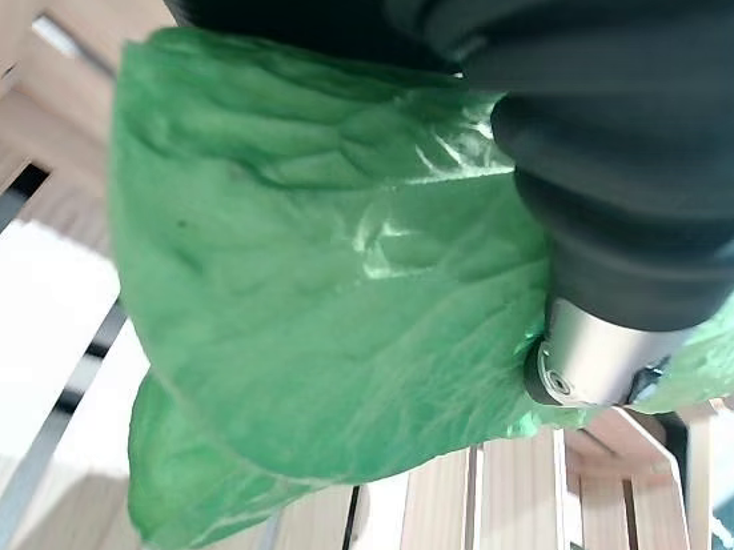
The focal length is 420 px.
depth at the spot at pixel (56, 112): 26.2 cm.
straight-line distance the spot at pixel (56, 112) to the spot at pixel (240, 460): 26.2 cm.
depth of the spot at pixel (429, 400): 11.5 cm.
nearest pick (the spot at pixel (454, 235), the spot at pixel (708, 282)): The spot at pixel (708, 282).
